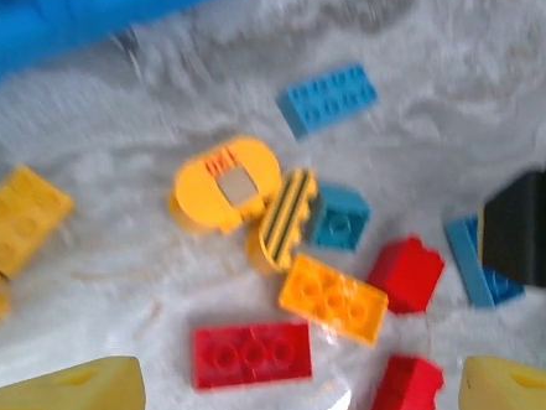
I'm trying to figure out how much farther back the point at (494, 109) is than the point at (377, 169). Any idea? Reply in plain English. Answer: The gap is 5.2 centimeters.
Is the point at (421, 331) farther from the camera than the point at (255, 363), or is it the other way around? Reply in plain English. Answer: The more distant is the point at (421, 331).
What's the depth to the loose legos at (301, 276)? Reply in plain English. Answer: 28.2 centimeters from the camera.
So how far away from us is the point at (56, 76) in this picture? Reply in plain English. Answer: 28.7 centimeters or so.
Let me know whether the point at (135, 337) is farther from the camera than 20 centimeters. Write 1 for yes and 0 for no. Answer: 1
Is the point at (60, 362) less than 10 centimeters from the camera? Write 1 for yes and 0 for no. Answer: 0
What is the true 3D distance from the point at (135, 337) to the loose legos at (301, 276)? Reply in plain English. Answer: 9.7 centimeters
